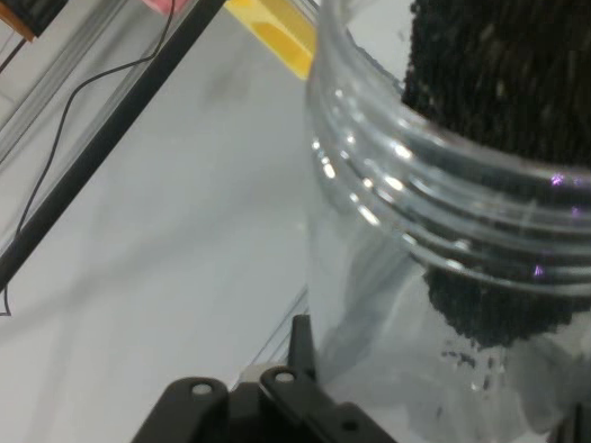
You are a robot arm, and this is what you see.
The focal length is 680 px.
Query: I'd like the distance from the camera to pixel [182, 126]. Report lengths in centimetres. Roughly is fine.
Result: Pixel [182, 126] sits about 180 centimetres away.
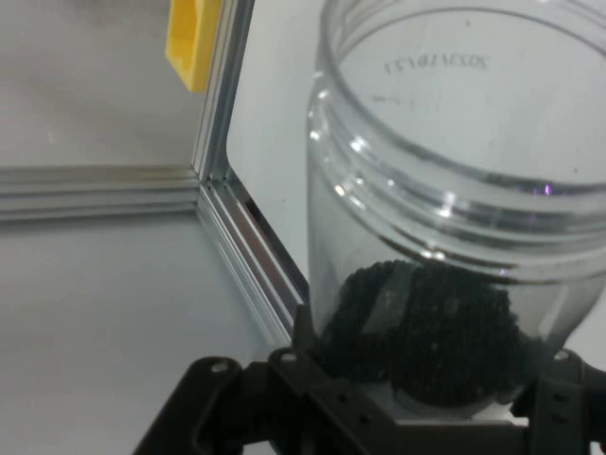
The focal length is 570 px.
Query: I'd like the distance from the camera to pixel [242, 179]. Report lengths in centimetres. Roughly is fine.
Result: Pixel [242, 179] sits about 75 centimetres away.
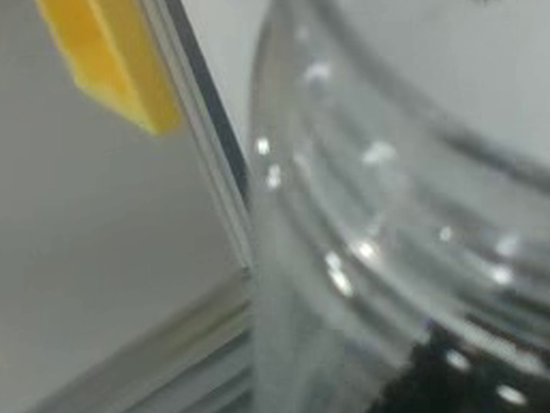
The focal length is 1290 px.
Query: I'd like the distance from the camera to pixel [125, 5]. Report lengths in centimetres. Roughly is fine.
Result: Pixel [125, 5] sits about 87 centimetres away.
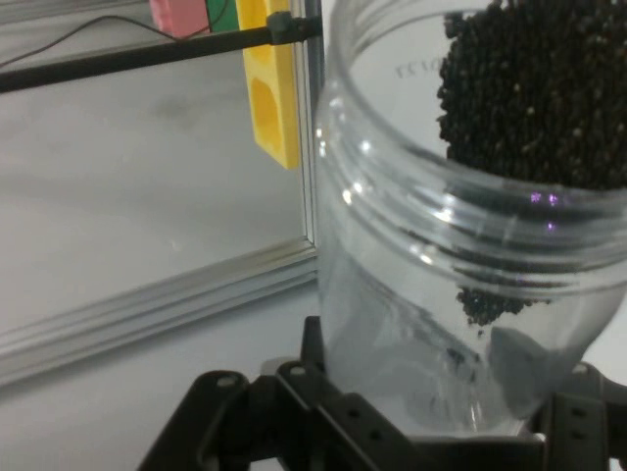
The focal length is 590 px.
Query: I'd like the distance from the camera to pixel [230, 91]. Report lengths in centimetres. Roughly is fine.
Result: Pixel [230, 91] sits about 189 centimetres away.
